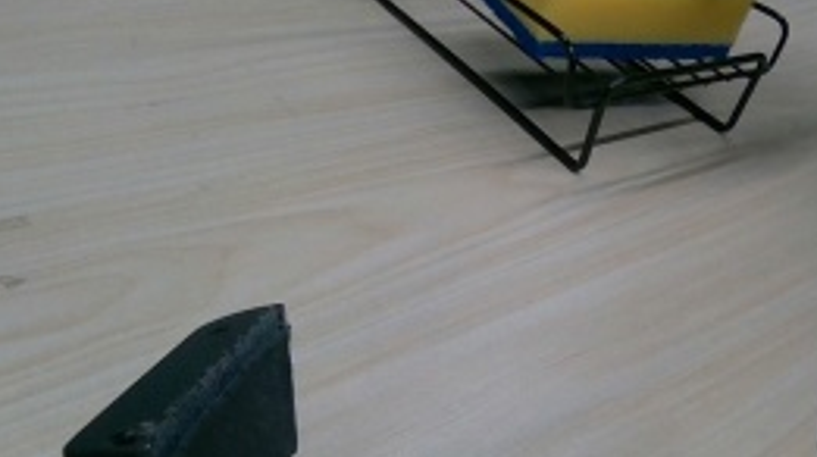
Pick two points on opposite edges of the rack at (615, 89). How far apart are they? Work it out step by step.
Actual span ≈ 20.1 cm
Edges: (390, 10), (742, 108)
Apparent span = √((742 − 390)² + (108 − 10)²) = 365 px
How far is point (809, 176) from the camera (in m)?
0.338
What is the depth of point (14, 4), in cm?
29.8
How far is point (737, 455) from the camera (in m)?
0.205
